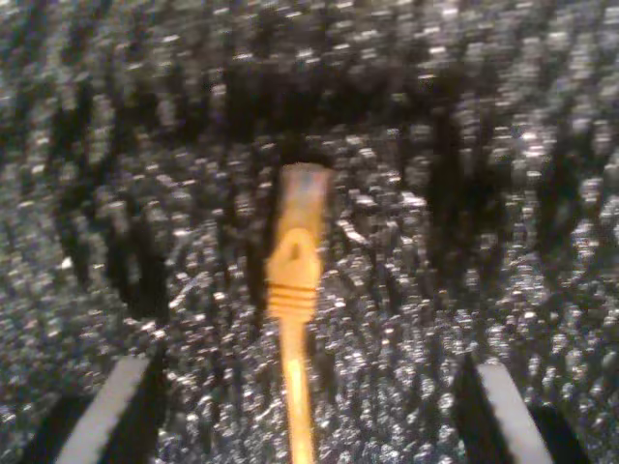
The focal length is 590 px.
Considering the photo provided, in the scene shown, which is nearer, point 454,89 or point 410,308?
point 454,89

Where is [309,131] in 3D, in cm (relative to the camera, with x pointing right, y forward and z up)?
(-0.2, 13.5, 2.2)

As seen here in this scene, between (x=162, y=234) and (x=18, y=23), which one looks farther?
(x=162, y=234)

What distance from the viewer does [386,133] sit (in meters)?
0.137

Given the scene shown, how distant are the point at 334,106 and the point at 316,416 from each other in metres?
0.092

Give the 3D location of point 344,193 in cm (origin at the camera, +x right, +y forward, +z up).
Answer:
(0.7, 14.3, 0.9)

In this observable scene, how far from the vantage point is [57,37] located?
120 millimetres

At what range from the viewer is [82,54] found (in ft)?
0.401

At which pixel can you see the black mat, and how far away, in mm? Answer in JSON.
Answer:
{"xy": [503, 242], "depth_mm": 154}

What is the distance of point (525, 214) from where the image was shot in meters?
0.150

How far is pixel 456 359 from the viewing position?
0.558 feet

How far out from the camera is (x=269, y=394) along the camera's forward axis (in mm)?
167

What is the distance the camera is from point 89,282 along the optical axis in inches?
5.70

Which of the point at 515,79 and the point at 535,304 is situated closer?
the point at 515,79

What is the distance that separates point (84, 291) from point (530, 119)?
115mm

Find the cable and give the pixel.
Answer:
(293, 290)

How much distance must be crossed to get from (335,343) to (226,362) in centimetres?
3.0

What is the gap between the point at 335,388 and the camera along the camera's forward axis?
0.555 feet

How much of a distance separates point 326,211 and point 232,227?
0.023 m

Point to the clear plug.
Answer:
[303,192]
